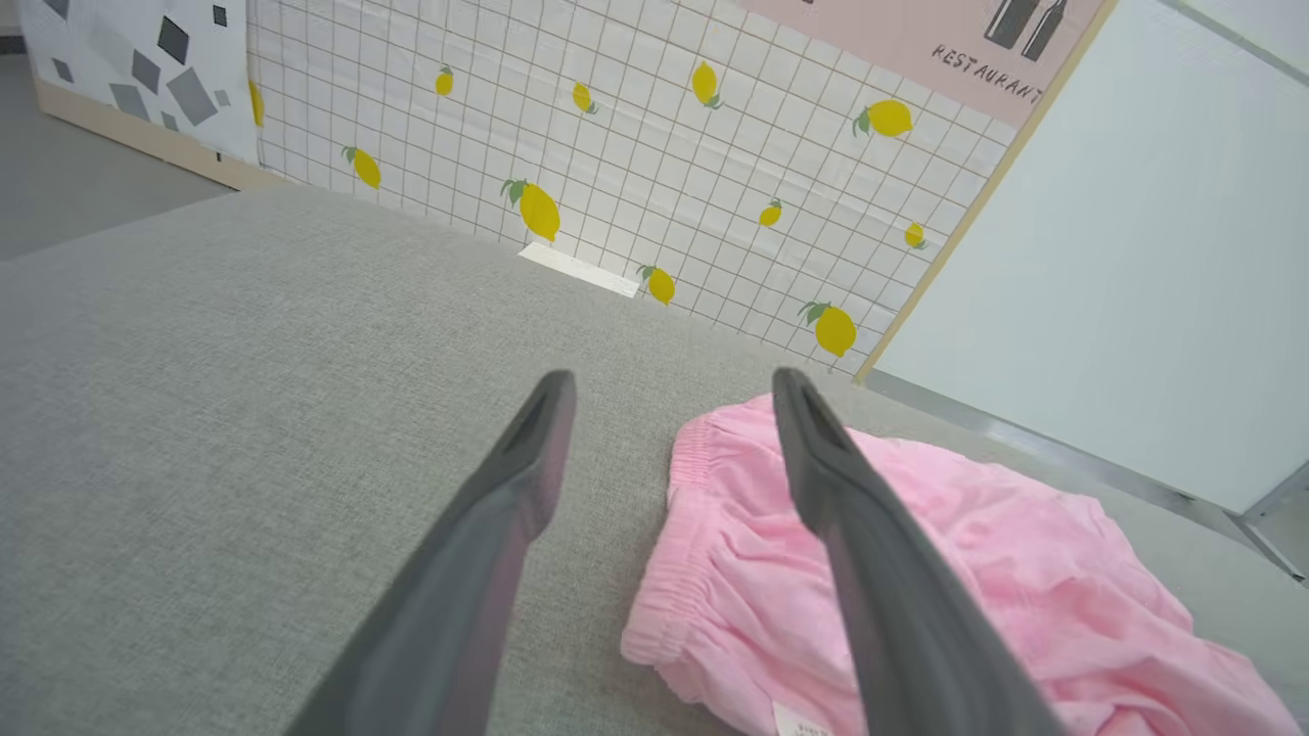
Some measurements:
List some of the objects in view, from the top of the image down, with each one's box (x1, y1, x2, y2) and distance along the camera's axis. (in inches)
lemon print board: [236, 0, 1014, 374], 32.2 in
pink sweatshirt: [622, 396, 1300, 736], 7.0 in

